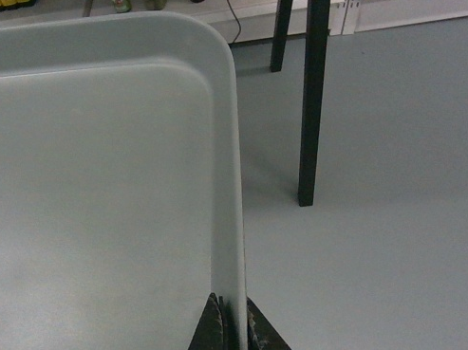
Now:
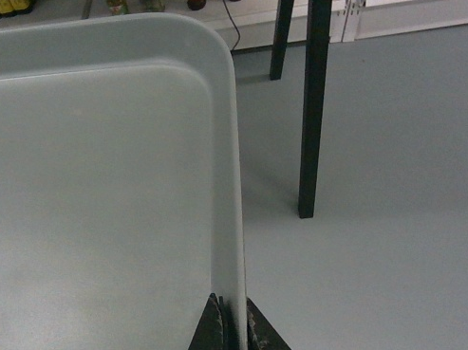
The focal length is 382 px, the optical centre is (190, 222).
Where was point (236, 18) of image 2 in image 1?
[237, 10]
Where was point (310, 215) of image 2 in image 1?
[310, 204]
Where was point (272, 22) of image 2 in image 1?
[273, 14]
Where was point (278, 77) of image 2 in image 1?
[278, 69]
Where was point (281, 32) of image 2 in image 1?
[281, 25]
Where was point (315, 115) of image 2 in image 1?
[314, 105]
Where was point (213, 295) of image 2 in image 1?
on the gripper
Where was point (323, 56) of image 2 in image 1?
[321, 47]
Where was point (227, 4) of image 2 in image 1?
out of view
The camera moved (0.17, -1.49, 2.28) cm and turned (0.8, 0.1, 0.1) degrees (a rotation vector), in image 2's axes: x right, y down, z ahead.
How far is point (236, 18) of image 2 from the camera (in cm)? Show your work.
Same point in image 1: (237, 10)
Lens distortion: small
With the camera's turn undone = (237, 10) rotated by (-0.8, -0.1, -0.1) degrees = (236, 17)
Parallax in y = 17 − 18 = -1 px, too small to triangulate
Estimated depth ≈ 127.2 cm
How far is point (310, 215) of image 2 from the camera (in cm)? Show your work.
Same point in image 1: (310, 204)
Lens distortion: small
With the camera's turn undone = (310, 204) rotated by (-0.8, -0.1, -0.1) degrees = (309, 209)
Parallax in y = 209 − 215 = -6 px, too small to triangulate
Estimated depth ≈ 104.5 cm
